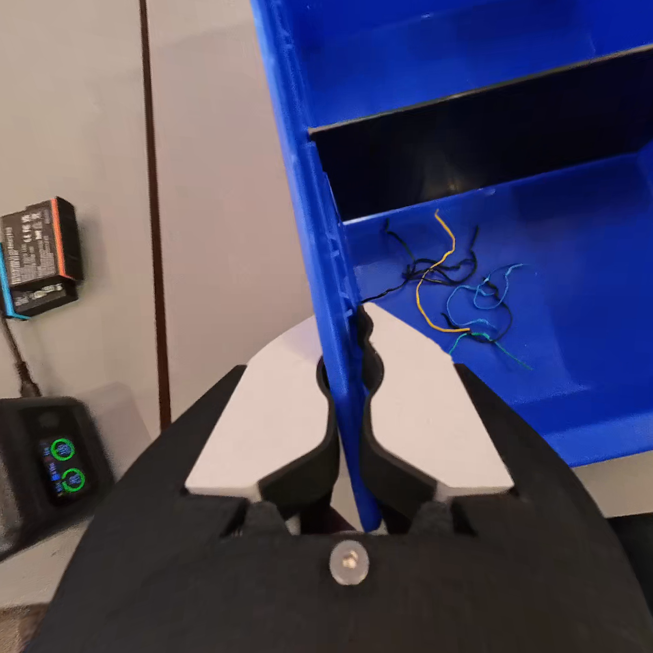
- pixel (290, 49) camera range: 0.139 m.
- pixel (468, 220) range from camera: 0.191 m.
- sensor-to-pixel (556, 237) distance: 0.181 m.
